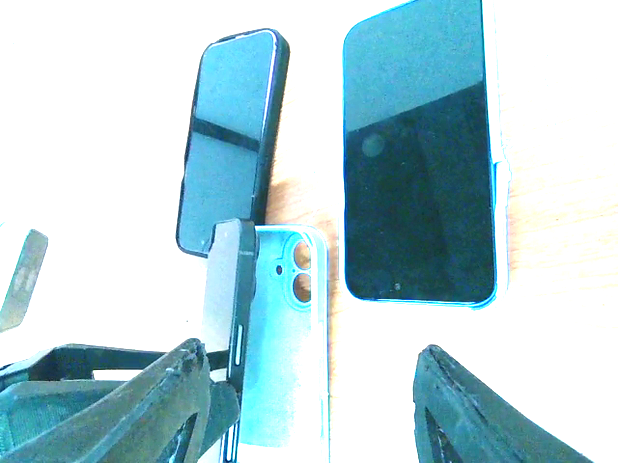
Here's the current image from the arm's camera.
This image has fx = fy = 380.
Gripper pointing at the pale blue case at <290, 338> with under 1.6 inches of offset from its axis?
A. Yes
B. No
B
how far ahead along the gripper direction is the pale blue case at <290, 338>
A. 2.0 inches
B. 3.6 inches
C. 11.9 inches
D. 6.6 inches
B
